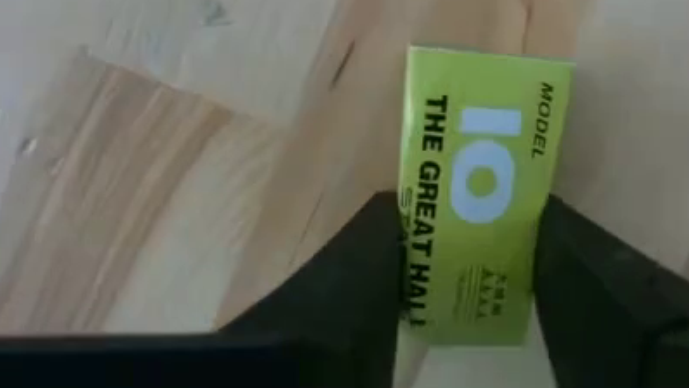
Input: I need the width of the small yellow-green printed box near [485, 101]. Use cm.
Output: 2.4 cm wide.
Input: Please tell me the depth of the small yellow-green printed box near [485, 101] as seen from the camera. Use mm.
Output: It's about 89 mm away.
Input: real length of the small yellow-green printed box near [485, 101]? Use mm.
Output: 50 mm end to end.
